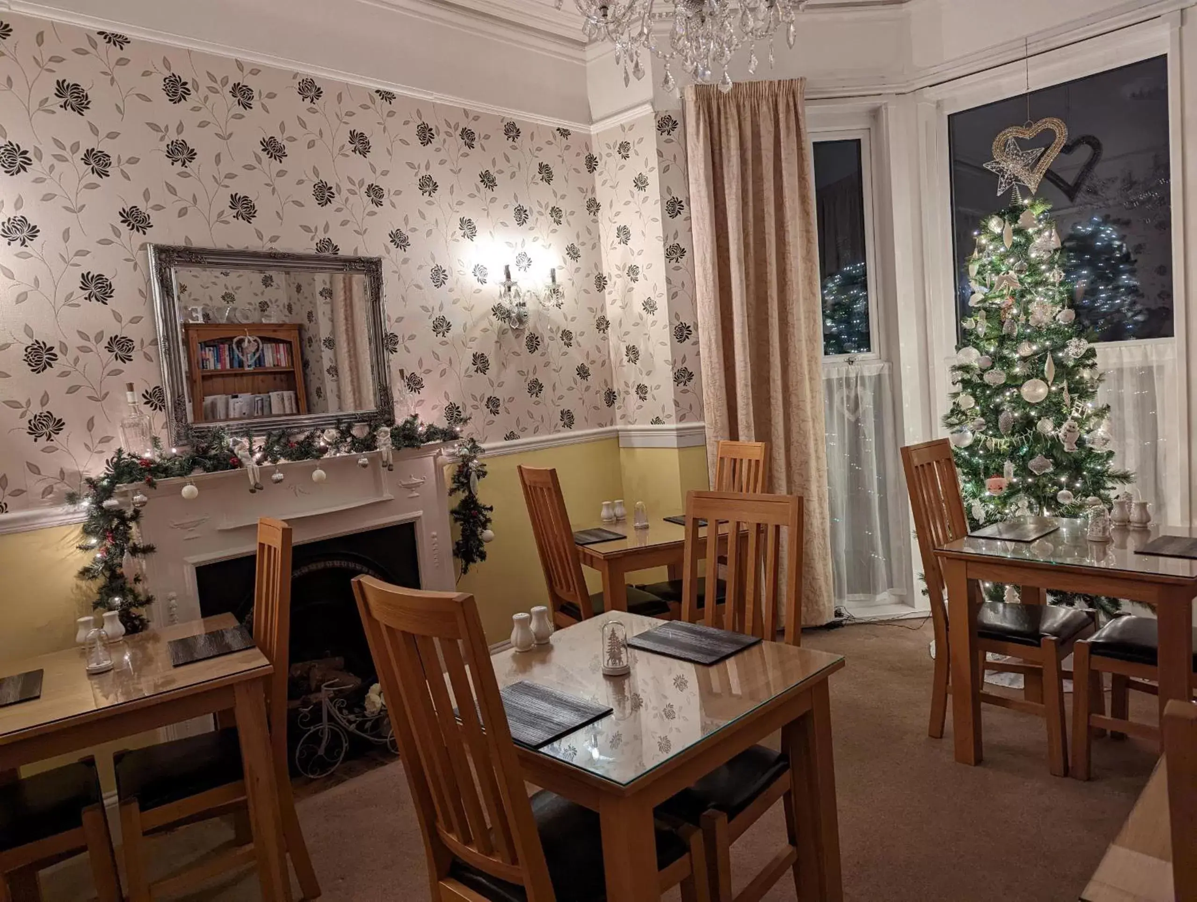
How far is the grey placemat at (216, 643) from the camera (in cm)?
249.8
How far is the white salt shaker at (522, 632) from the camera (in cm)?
217.6
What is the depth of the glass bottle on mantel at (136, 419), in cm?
305.9
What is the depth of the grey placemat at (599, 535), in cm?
364.1
